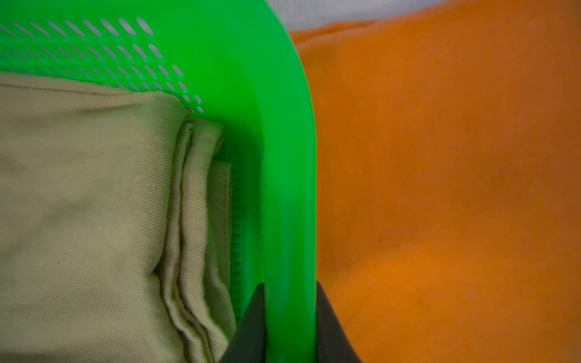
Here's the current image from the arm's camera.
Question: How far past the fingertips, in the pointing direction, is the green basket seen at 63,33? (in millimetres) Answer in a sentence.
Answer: Moving straight along its axis, the tool tip reaches the level of the green basket seen at 63,33 after 45 millimetres.

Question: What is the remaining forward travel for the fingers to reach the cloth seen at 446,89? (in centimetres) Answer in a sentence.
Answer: The approach depth from the fingertips to the cloth seen at 446,89 is about 9.8 centimetres.

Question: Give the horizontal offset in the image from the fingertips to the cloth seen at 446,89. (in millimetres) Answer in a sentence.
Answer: To line the gripper up with the cloth seen at 446,89, it needs to move 115 millimetres to the right.

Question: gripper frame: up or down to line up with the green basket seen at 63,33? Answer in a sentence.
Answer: For pointing at the green basket seen at 63,33, the required vertical shift in the gripper frame is up.

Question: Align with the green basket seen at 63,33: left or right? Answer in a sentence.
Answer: To center on the green basket seen at 63,33, the arm must translate left.

